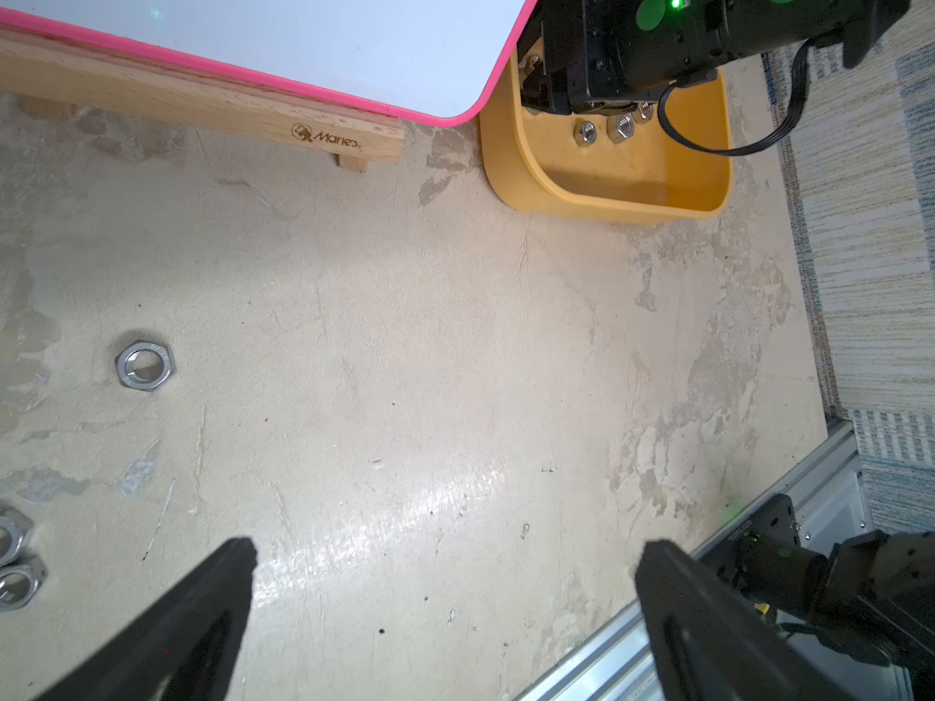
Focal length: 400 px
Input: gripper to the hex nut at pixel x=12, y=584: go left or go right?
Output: left
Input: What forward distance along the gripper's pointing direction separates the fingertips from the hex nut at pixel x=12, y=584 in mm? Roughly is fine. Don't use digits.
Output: fifty-five millimetres
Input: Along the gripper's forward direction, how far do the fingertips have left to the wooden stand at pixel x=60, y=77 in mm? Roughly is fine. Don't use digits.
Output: one hundred twenty-nine millimetres
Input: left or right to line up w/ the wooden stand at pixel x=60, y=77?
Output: left
